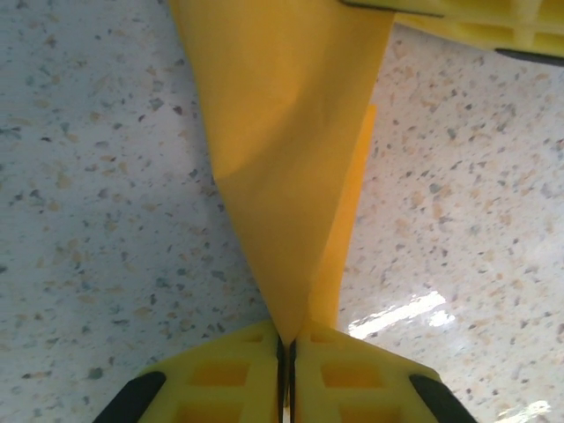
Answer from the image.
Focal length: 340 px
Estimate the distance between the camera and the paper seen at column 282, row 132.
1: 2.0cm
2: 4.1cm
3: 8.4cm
3
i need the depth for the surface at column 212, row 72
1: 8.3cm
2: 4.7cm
1
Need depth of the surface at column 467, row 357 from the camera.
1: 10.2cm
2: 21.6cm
1
